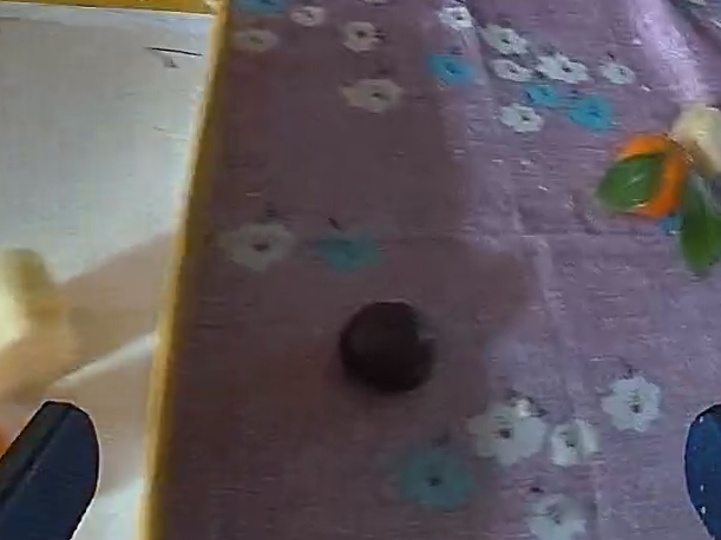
- To be placed on the loose dark plum, does the yellow-rimmed white tray at 187,234 have to go down or up in the frame?
- down
- Camera stays still; the yellow-rimmed white tray at 187,234 moves. Right or left to be horizontally centred?
- right
- For the loose dark plum, the stationary target, which direction must the yellow-rimmed white tray at 187,234 be moved horizontally in the image?
- right
- Is the width of the loose dark plum smaller than 1cm? Yes or no?
- no
